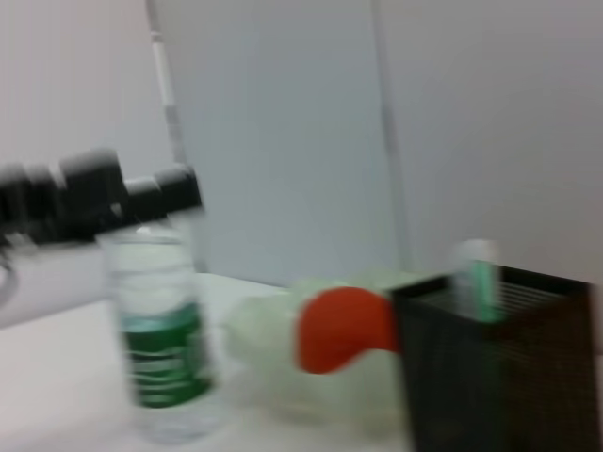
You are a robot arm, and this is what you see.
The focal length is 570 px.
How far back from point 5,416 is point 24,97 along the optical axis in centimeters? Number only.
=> 24
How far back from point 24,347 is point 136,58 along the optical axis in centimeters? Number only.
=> 14
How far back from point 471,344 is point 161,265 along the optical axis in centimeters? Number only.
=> 12
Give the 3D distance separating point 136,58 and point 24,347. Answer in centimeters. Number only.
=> 40
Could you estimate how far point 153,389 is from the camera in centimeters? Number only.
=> 39
